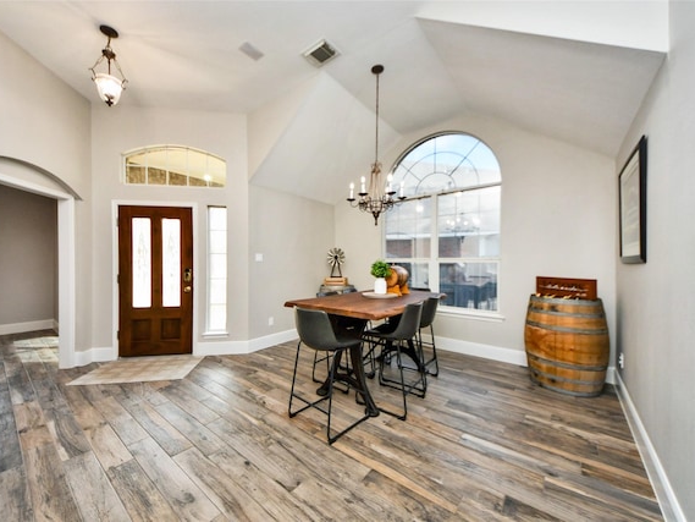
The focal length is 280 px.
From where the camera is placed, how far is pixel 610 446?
6.38 ft

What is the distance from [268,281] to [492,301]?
9.83ft

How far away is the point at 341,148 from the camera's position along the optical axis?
409 cm

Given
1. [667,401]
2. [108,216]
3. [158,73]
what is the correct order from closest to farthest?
[667,401] → [158,73] → [108,216]

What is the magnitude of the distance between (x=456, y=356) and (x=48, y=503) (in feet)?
12.0

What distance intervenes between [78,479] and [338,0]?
3.51 meters

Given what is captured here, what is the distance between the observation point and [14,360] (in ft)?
10.8

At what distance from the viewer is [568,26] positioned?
1.72 metres

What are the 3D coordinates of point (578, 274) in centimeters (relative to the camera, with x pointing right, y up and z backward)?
(241, -14, -308)

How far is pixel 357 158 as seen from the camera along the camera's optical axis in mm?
4425

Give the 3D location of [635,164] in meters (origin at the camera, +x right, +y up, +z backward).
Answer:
(2.00, 0.67, -2.07)

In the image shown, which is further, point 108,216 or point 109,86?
point 108,216

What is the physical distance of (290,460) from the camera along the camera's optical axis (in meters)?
1.74

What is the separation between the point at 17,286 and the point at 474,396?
23.3ft

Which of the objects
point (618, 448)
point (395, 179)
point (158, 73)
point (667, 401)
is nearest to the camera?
point (667, 401)

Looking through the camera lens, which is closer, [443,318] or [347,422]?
[347,422]

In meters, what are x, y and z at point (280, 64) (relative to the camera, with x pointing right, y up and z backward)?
(-0.67, 1.93, -2.74)

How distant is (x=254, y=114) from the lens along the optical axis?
3.57 m

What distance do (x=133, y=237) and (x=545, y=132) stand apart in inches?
195

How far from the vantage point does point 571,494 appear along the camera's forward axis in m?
1.55

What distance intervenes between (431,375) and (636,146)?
8.21 ft

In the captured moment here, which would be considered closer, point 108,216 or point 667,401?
point 667,401

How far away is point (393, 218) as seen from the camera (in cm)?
444
